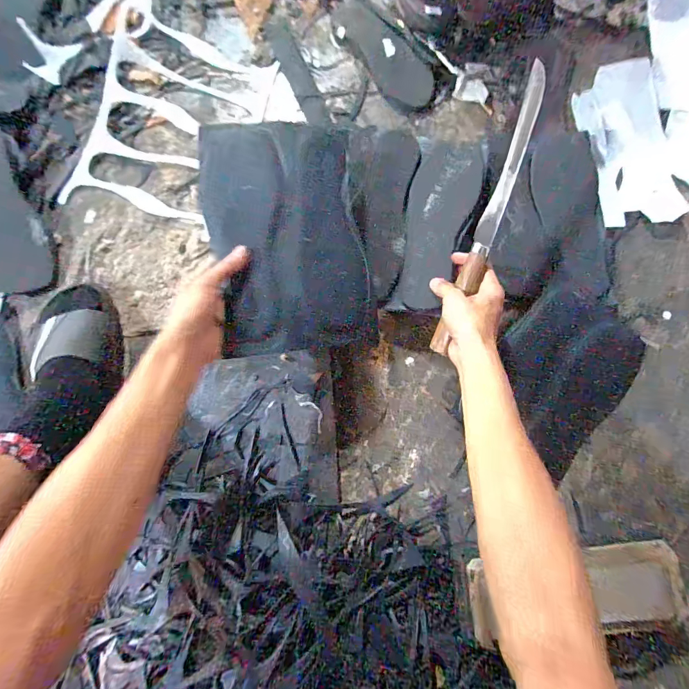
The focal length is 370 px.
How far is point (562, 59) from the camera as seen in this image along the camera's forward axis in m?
0.565

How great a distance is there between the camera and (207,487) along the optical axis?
0.495 m

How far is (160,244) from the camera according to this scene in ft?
1.932

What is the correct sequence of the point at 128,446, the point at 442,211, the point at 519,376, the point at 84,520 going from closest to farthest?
the point at 84,520
the point at 128,446
the point at 442,211
the point at 519,376

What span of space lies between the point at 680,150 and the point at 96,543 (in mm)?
876

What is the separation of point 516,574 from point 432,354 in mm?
271

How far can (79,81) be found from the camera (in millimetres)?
607

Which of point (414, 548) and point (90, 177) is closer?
point (414, 548)

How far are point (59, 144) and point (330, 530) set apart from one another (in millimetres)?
730

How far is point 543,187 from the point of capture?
1.748ft

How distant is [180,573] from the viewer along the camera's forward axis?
1.500 feet

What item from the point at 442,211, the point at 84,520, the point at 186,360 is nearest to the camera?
the point at 84,520

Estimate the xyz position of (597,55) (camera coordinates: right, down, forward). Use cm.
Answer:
(42.4, -48.3, 56.5)

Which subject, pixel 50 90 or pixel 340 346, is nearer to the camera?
pixel 340 346

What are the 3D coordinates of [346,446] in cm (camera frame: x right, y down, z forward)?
(0.4, 13.7, 50.7)

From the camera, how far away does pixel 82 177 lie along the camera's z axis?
1.943 ft

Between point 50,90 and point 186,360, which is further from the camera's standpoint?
point 50,90

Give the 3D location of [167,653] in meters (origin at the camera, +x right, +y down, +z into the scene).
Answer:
(-0.189, 0.332, 0.426)

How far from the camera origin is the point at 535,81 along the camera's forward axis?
378 millimetres

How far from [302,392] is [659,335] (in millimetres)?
507

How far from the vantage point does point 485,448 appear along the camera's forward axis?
34.5 cm

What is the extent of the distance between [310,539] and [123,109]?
716mm

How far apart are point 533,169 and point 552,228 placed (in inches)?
3.83
